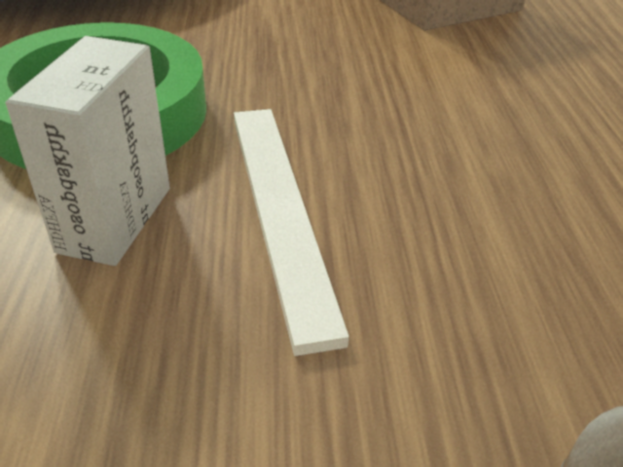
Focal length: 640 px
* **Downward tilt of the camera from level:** 42°
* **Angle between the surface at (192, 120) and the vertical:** 0°
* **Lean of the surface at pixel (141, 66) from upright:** 0°
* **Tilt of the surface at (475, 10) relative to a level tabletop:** 90°
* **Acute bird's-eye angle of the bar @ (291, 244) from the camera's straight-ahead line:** 15°
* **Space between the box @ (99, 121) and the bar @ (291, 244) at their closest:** 3.5 cm
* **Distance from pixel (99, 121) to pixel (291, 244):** 8.4 cm
